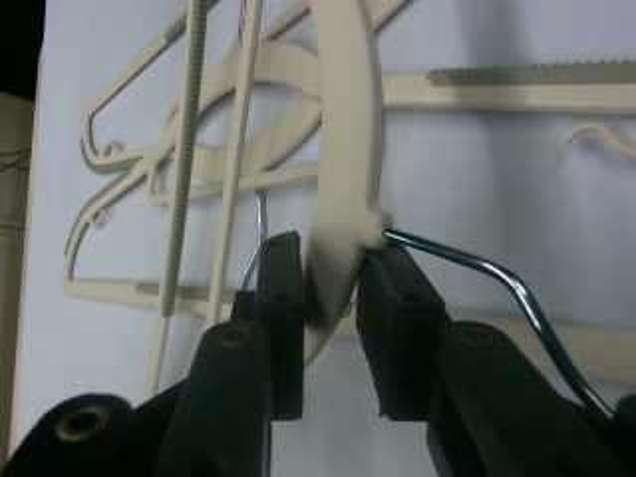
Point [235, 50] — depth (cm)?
approx. 22.2 centimetres
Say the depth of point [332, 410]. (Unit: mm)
approx. 158 millimetres
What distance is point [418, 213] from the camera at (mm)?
approx. 146 millimetres
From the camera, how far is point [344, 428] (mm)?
approx. 154 millimetres
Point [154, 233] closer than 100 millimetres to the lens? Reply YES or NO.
NO
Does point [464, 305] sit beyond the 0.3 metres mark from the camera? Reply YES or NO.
NO
